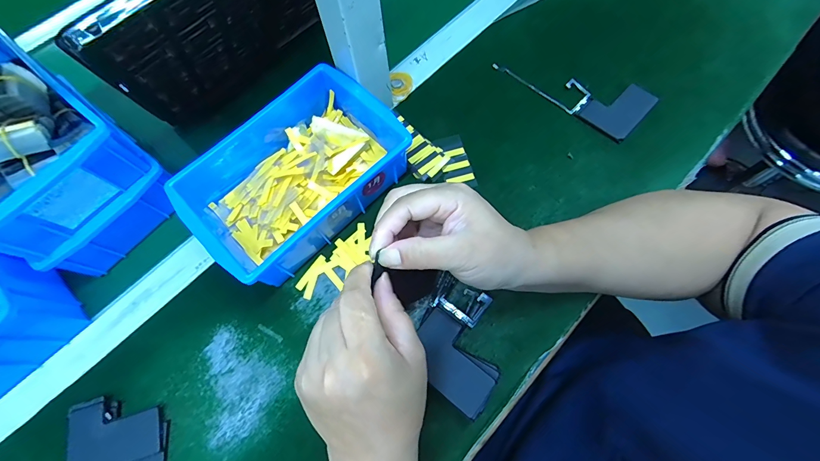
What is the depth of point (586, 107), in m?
0.405
